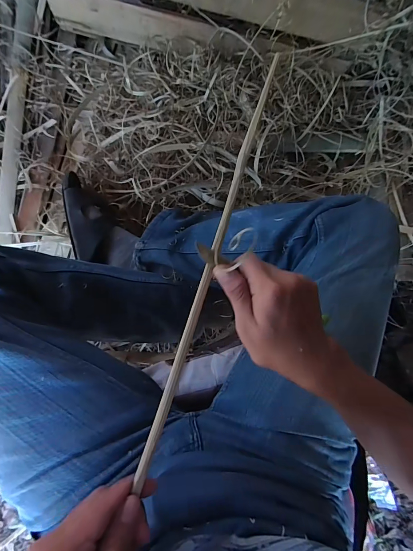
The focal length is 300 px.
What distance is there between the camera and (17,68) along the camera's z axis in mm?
575

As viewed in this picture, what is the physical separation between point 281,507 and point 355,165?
63.5cm

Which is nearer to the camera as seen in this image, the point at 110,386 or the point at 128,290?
the point at 110,386

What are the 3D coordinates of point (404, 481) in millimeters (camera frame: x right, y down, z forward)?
(191, 199, 286)

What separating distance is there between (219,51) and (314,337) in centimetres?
57.9

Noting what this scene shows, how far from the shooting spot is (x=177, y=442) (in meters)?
0.34

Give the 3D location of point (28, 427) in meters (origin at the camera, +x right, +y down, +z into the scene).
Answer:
(-0.195, 0.167, 0.325)

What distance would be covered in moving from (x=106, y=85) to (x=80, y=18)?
13.0cm

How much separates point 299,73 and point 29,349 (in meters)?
0.65

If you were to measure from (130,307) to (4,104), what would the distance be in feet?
1.56

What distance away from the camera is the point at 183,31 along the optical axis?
0.57m

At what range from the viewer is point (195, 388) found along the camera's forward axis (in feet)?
1.45

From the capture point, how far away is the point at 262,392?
1.178 feet

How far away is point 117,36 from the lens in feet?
1.96

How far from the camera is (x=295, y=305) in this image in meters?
0.26

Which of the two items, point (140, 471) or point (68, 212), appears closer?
point (140, 471)

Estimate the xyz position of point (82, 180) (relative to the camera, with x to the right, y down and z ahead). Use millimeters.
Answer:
(-259, -198, 618)

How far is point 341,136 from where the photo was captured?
1.933ft

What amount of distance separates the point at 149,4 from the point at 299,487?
790 mm

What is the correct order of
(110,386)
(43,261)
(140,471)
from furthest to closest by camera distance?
(43,261), (110,386), (140,471)

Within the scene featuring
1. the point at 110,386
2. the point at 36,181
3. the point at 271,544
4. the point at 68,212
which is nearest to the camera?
the point at 271,544

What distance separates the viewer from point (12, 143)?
1.920 feet

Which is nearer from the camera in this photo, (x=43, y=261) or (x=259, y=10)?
(x=43, y=261)
